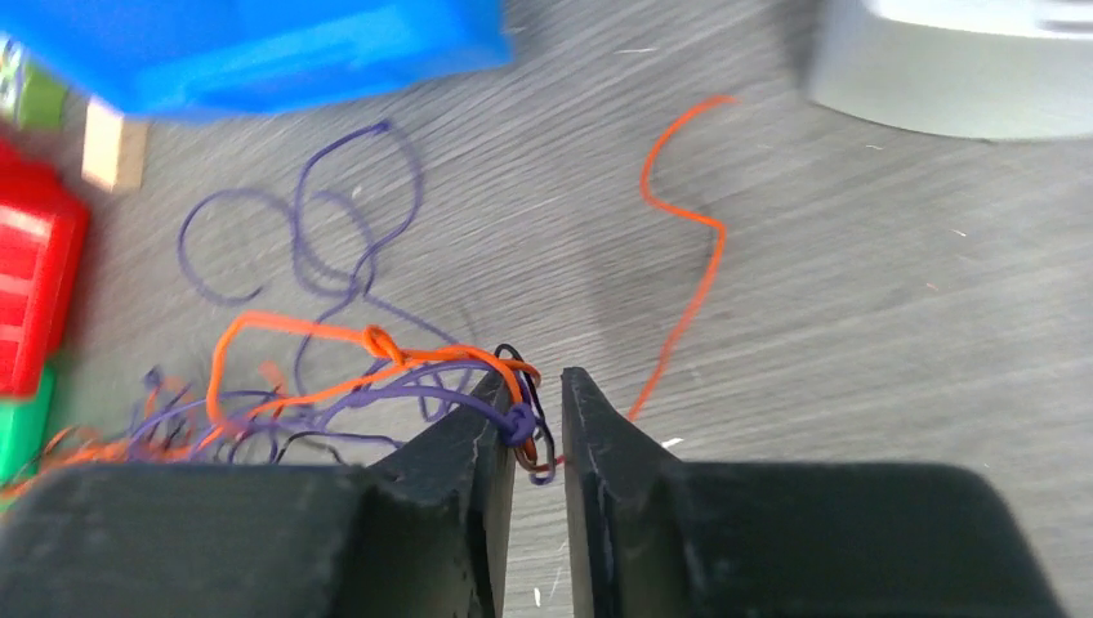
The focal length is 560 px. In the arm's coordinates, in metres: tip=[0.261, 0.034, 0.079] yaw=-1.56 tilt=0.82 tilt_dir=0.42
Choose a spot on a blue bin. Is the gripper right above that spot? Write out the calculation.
Blue bin: at (175, 58)
Spot straight below the gripper: (612, 331)
Offset right in the image ≈ -0.142 m
Offset up in the image ≈ 0.098 m
Image right, in the arm's axes = (cos(yaw), sin(yaw)) = (cos(-1.56), sin(-1.56)) = (0.011, -1.000)
Image up, in the arm's axes = (-sin(yaw), cos(yaw)) = (1.000, 0.011)
Move = offset right * image right + offset up * image up = -0.142 * (0.011, -1.000) + 0.098 * (1.000, 0.011) = (0.096, 0.143) m
Target = tip + move = (0.261, 0.034) + (0.096, 0.143) = (0.357, 0.177) m
Length of the move = sqrt(0.096^2 + 0.143^2) = 0.172 m
Lined up (within 0.02 m)? 0.172 >= 0.02, so no
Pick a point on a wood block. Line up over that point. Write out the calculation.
Wood block: at (115, 135)
Spot straight below the gripper: (612, 331)
Offset right in the image ≈ -0.250 m
Offset up in the image ≈ 0.084 m
Image right, in the arm's axes = (cos(yaw), sin(yaw)) = (cos(-1.56), sin(-1.56)) = (0.011, -1.000)
Image up, in the arm's axes = (-sin(yaw), cos(yaw)) = (1.000, 0.011)
Move = offset right * image right + offset up * image up = -0.250 * (0.011, -1.000) + 0.084 * (1.000, 0.011) = (0.081, 0.251) m
Target = tip + move = (0.261, 0.034) + (0.081, 0.251) = (0.342, 0.285) m
Length of the move = sqrt(0.081^2 + 0.251^2) = 0.264 m
Lined up before the move (within 0.02 m)? 0.264 >= 0.02, so no
